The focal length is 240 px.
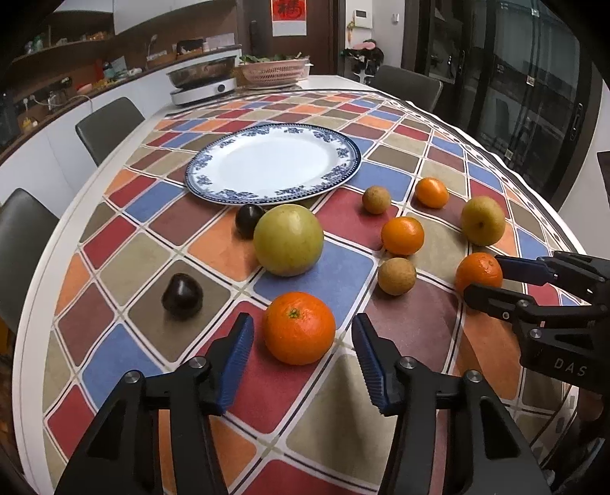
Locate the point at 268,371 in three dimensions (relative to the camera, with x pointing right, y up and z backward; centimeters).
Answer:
(-2.0, -6.6, -12.5)

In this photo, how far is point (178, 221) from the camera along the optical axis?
21.2 centimetres

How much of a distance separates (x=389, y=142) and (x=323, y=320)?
32.4 centimetres

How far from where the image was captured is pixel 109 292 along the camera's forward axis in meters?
0.158

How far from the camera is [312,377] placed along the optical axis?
0.123 metres

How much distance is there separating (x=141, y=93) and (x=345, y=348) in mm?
2156

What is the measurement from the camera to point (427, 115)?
48.0cm

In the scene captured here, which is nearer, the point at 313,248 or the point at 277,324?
the point at 277,324

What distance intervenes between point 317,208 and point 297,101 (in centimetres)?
44.4

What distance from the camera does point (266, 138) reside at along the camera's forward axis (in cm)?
31.7

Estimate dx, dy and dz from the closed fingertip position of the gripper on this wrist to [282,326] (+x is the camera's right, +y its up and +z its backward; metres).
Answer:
(-0.010, 0.001, 0.018)

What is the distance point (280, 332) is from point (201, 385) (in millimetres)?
52

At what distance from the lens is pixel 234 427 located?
103mm

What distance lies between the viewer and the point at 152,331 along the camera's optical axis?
0.455 ft

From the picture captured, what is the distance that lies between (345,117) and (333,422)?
48.2 centimetres

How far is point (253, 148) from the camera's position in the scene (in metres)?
0.298

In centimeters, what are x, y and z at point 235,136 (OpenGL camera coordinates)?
(-10.3, 19.0, -31.7)

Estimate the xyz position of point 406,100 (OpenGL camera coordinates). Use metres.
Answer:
(0.359, 0.546, -0.614)

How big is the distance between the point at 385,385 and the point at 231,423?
92mm

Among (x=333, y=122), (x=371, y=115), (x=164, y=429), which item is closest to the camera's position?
(x=164, y=429)

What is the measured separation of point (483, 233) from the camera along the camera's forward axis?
16.2cm

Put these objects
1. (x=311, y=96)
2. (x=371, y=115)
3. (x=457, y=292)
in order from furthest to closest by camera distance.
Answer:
1. (x=311, y=96)
2. (x=371, y=115)
3. (x=457, y=292)

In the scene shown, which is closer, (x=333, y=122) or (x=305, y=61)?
(x=333, y=122)

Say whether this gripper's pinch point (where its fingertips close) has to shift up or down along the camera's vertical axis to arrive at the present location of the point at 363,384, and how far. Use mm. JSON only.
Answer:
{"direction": "down", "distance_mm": 38}

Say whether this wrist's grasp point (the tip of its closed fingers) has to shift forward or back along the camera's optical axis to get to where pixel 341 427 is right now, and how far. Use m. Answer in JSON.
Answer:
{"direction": "back", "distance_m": 0.027}

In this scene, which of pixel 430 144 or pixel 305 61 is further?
pixel 305 61

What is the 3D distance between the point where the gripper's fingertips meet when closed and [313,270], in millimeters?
49
